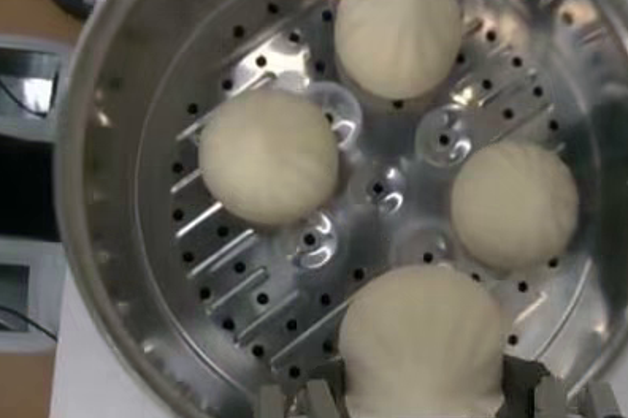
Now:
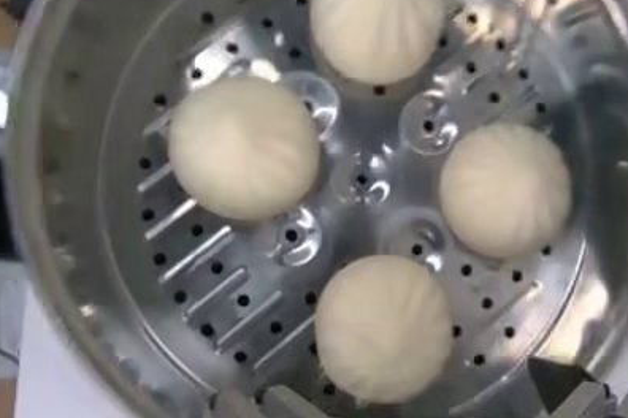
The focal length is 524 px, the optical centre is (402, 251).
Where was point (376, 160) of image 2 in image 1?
[392, 171]
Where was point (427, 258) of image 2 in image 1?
[438, 266]
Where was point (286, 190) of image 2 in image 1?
[305, 199]
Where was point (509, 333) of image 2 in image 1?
[513, 341]
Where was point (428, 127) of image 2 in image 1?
[444, 141]
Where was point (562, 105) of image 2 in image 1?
[575, 122]
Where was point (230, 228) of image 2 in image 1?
[253, 231]
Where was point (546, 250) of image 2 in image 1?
[552, 264]
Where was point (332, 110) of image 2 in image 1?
[351, 122]
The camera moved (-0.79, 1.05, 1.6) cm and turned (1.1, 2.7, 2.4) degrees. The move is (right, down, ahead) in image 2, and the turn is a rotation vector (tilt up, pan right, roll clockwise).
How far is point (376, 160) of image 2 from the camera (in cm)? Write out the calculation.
Same point in image 1: (392, 171)
Lens distortion: small
Without the rotation = (392, 171) rotated by (-1.1, -2.7, -2.4) degrees = (364, 182)
Disparity in y = 182 - 160 = 22 px
Pixels from centre = 182 - 251 = -69 px
Depth = (focal length * move down - pixels from centre * move ahead) / disparity = (524 * 1.05 - (-69) * 1.6) / 22 = (550.2 - (-110.4)) / 22 = 660.6 / 22 = 30.0 cm
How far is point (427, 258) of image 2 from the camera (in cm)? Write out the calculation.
Same point in image 1: (438, 266)
Lens distortion: small
Without the rotation = (438, 266) rotated by (-1.1, -2.7, -2.4) degrees = (414, 275)
Disparity in y = 275 - 258 = 17 px
Pixels from centre = 275 - 251 = 24 px
Depth = (focal length * move down - pixels from centre * move ahead) / disparity = (524 * 1.05 - 24 * 1.6) / 17 = (550.2 - 38.4) / 17 = 511.8 / 17 = 30.1 cm
